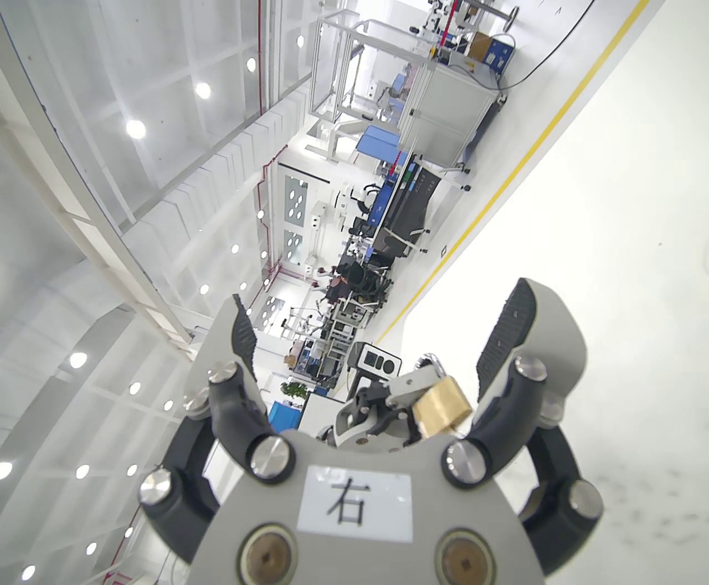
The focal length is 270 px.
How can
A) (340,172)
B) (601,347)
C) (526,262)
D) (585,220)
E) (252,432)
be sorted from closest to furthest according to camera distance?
(252,432), (601,347), (585,220), (526,262), (340,172)

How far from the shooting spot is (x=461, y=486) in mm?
62

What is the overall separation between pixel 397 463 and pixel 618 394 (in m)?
0.262

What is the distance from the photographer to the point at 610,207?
0.272 metres

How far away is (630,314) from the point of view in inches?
8.70

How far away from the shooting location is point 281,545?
0.174 ft

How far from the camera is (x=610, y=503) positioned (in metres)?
0.179

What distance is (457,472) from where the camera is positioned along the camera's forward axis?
63mm

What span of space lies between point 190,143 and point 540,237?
5.908 meters

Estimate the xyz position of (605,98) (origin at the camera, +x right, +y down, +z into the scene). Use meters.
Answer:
(0.331, -0.231, 0.321)

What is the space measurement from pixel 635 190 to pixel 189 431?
40.3 cm

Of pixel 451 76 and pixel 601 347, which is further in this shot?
pixel 451 76

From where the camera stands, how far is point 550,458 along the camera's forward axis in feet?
0.262

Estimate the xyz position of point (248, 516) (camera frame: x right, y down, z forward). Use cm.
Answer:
(-2.5, 5.8, 5.8)

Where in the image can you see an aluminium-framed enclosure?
[355,71]

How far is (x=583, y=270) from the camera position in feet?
0.930

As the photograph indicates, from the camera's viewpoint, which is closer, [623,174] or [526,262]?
[623,174]

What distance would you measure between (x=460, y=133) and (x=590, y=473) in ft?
10.899
